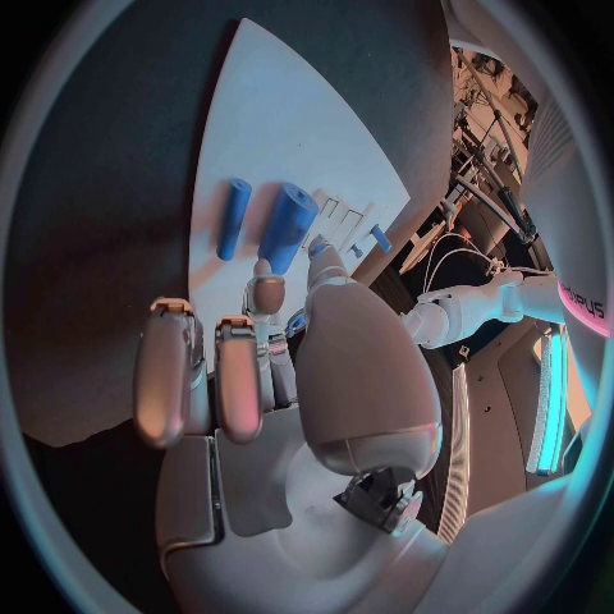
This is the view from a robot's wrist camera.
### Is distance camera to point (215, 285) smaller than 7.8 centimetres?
nope

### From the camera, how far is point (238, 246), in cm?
approximately 14.2 centimetres

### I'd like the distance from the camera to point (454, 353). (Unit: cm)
approximately 231.8 centimetres

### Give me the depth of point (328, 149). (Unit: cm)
approximately 12.0 centimetres

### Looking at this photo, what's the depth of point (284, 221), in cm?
approximately 12.0 centimetres

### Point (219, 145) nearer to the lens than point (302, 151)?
yep

